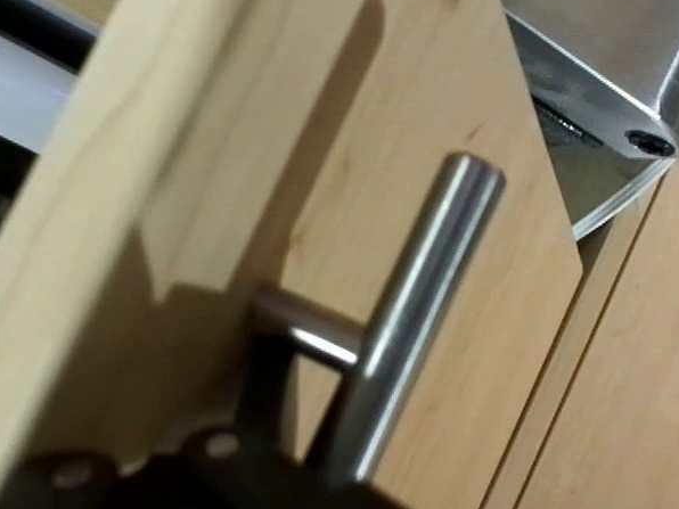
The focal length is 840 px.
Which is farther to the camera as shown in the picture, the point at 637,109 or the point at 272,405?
the point at 637,109

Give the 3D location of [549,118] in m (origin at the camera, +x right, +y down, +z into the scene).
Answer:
(0.122, -0.079, 0.483)

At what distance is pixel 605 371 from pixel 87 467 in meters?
1.018

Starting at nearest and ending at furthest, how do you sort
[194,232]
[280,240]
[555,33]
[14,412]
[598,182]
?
[14,412], [194,232], [280,240], [555,33], [598,182]

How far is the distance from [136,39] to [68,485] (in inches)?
2.34

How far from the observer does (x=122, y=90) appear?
4.48 inches

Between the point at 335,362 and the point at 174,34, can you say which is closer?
the point at 174,34

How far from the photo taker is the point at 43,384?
107mm

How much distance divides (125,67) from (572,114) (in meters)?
0.369

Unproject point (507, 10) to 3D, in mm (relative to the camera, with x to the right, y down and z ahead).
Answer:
(72, -105, 360)

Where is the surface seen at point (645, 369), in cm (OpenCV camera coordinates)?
(39.9, 15.0, 107.8)

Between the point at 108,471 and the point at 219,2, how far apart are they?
6.5 centimetres

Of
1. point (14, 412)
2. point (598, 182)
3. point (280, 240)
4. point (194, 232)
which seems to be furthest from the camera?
point (598, 182)

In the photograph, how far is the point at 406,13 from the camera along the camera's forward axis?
168mm

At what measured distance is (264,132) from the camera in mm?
135

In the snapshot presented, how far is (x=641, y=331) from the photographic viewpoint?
1068 millimetres

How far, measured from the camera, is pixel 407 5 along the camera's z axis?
16.8 cm

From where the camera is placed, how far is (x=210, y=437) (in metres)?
0.115

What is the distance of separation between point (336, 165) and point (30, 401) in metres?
0.077

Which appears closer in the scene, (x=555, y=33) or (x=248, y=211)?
(x=248, y=211)

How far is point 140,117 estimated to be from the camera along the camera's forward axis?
0.370 feet

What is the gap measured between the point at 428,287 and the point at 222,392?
0.044 m

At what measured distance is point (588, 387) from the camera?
1.041 metres
